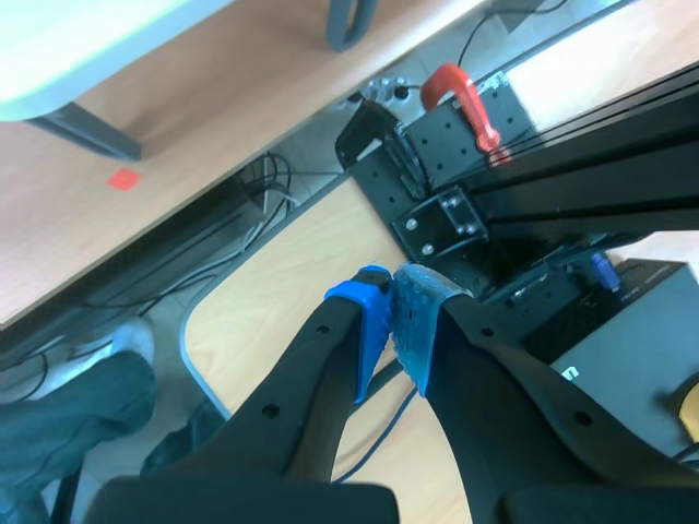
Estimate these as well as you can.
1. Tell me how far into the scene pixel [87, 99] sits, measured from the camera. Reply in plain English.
The camera is 40 centimeters from pixel [87, 99].
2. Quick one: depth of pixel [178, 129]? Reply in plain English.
Close to 42 centimeters.
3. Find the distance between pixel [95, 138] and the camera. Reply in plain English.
Roughly 31 centimeters from the viewpoint.
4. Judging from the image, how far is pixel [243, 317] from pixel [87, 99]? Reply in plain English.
I'd say 25 centimeters.
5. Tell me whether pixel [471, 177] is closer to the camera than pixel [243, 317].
Yes
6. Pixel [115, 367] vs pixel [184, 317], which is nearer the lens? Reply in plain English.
pixel [184, 317]
